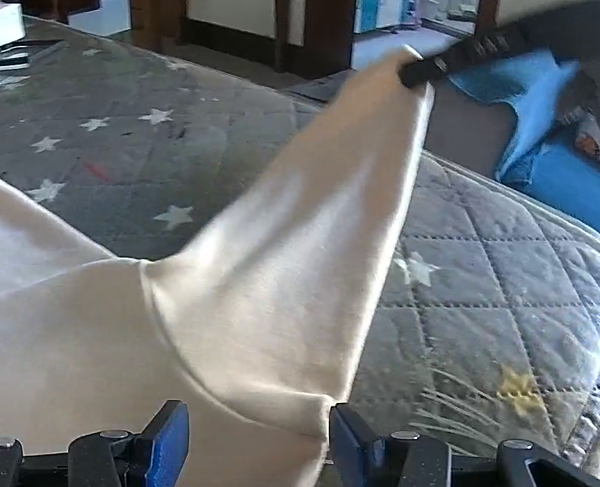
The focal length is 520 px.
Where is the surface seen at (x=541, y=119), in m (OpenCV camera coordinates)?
(0.536, -0.280, 1.038)

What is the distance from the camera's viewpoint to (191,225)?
0.282 m

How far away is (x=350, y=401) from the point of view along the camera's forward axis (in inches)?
7.80

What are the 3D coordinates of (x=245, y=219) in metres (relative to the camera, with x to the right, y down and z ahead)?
(-0.027, -0.012, 0.253)

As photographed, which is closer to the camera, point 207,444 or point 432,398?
point 207,444

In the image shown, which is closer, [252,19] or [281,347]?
[281,347]

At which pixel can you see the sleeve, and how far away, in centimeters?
(312, 245), 24.0 centimeters

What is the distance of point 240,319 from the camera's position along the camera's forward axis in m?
0.217

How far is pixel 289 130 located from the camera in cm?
38.3

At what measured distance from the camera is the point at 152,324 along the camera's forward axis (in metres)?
0.211

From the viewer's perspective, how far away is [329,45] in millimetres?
2261

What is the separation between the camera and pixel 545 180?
101.2 cm

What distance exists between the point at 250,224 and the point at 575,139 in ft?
3.850

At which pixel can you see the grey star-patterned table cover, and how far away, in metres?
(187, 148), 0.355 metres

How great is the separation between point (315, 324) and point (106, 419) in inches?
3.72

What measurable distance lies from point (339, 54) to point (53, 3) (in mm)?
1361

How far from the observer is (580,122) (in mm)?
1142

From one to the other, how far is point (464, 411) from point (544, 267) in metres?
0.121

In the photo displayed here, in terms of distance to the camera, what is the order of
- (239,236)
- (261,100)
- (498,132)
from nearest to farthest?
(239,236) < (261,100) < (498,132)
